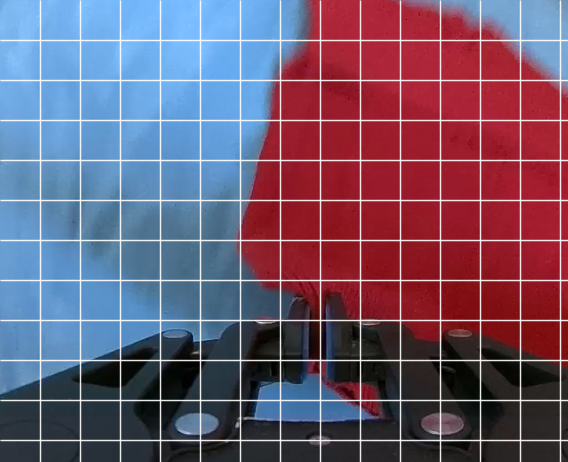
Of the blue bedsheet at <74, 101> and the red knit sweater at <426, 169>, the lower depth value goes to the blue bedsheet.
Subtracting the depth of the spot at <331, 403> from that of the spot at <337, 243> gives 5.4 centimeters.
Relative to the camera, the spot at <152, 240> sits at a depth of 27.7 centimeters.
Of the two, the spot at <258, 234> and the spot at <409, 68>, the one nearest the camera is the spot at <258, 234>.
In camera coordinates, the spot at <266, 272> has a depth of 28.8 centimeters.
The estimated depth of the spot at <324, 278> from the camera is 29.7 centimeters.
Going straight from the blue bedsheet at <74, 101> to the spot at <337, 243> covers 24.2 centimeters.
